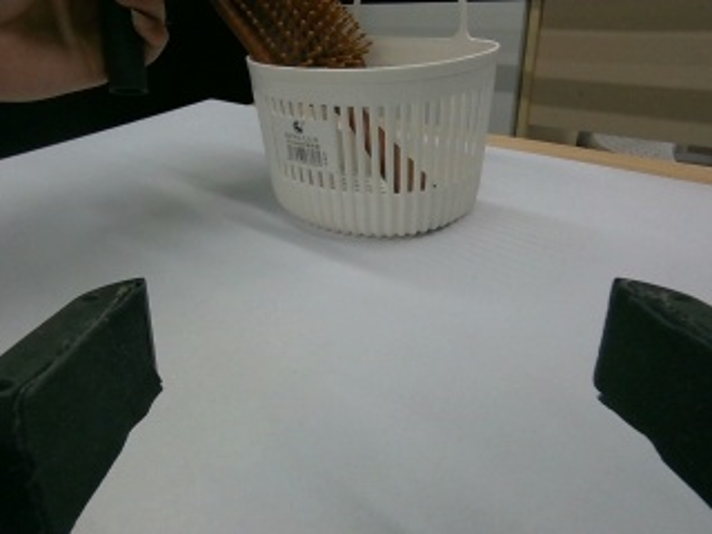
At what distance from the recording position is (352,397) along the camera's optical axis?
194 millimetres

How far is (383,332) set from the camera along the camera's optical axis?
227 millimetres

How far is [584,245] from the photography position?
0.940 feet

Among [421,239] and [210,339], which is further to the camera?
[421,239]

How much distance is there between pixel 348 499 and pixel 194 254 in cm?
19.1

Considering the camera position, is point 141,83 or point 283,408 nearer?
point 283,408

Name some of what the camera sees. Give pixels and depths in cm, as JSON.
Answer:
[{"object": "basket", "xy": [372, 134], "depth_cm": 26.4}]

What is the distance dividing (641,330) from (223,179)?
1.216 ft

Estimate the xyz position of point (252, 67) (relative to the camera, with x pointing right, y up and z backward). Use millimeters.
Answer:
(-63, 120, -288)

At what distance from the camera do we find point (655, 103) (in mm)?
1247

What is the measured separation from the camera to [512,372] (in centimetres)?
20.3

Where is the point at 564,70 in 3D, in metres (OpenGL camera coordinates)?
(0.563, 0.535, -1.337)

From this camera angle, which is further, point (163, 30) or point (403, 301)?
point (163, 30)

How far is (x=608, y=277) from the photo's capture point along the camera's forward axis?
258 mm

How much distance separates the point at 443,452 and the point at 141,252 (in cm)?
22.8

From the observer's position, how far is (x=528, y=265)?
271mm

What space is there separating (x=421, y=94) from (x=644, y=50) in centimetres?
123.9

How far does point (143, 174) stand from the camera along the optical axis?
0.426 m
